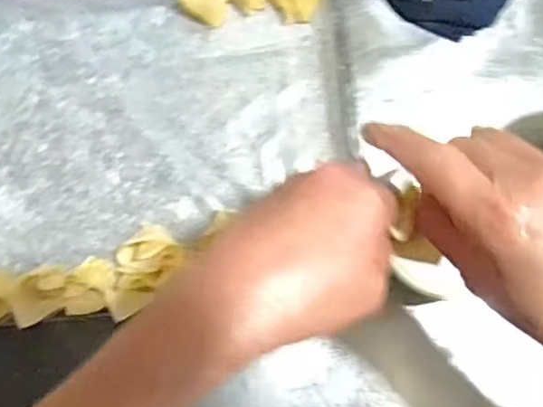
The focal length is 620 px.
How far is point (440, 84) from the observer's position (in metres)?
0.531

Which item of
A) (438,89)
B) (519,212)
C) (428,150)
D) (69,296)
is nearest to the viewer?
(519,212)

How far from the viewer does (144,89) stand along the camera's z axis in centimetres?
53.4

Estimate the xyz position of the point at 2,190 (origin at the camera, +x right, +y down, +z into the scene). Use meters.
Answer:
(-0.231, -0.011, 0.525)

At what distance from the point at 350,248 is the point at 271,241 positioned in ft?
0.113

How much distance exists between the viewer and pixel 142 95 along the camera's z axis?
21.01 inches

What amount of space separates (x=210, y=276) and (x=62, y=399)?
0.287ft

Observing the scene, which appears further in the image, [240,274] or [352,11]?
[352,11]

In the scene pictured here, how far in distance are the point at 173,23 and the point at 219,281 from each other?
1.141 feet

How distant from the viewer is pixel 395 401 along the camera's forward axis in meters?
0.489

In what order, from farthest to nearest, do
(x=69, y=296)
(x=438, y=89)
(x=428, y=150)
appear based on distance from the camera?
(x=438, y=89) → (x=69, y=296) → (x=428, y=150)

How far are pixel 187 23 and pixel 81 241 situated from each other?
20.9cm

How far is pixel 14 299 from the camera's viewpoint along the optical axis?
19.20 inches

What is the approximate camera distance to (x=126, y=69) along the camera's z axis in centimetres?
53.6

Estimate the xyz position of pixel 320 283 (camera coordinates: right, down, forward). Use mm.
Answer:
(21, 34, 259)

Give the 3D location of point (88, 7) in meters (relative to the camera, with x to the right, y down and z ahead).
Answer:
(-0.161, -0.172, 0.538)

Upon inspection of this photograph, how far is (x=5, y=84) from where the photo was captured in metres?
0.538

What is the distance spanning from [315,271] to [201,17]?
0.338 m

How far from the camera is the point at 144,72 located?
1.757 feet

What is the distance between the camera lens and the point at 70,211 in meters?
0.524

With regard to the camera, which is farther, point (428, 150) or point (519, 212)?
point (428, 150)

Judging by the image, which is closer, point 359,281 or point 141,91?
point 359,281

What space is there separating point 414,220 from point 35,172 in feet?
1.167
